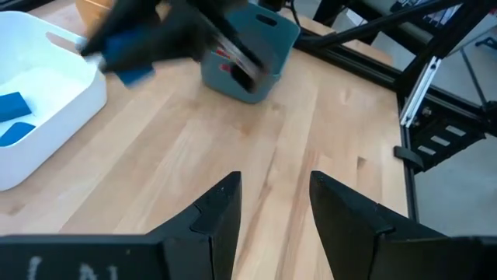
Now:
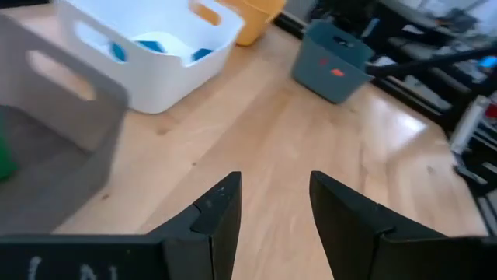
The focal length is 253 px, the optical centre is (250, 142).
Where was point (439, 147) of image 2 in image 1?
[388, 122]
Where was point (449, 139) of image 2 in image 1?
[401, 109]
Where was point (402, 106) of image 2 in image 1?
[350, 78]
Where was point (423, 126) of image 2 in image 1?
[369, 100]
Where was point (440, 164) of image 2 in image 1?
[378, 149]
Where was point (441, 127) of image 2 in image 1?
[395, 94]
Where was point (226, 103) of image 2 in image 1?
[106, 145]
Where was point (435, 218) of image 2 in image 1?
hidden
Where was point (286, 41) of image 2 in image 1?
hidden
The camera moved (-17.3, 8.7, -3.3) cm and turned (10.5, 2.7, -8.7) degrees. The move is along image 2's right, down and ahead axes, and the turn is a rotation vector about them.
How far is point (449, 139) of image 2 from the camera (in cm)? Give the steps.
In image 1: (401, 109)
Lens distortion: small
Without the rotation = (401, 109) rotated by (-10.5, -2.7, 8.7) degrees = (385, 177)
Shift in x = 385 - 449 = -64 px
Pixels from centre = 385 - 250 = 135 px
Depth = (focal length * move right - pixels from centre * move ahead) / shift = (253 * (-17.3) - 135 * (-3.3)) / (-64) = (-4376.9 - (-445.5)) / (-64) = -3931.4 / (-64) = 61.4 cm
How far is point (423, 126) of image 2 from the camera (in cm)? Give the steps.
In image 1: (369, 100)
Lens distortion: small
Without the rotation = (369, 100) rotated by (-10.5, -2.7, 8.7) degrees = (355, 164)
Shift in x = 355 - 423 = -68 px
Pixels from centre = 355 - 250 = 105 px
Depth = (focal length * move right - pixels from centre * move ahead) / shift = (253 * (-17.3) - 105 * (-3.3)) / (-68) = (-4376.9 - (-346.5)) / (-68) = -4030.4 / (-68) = 59.3 cm
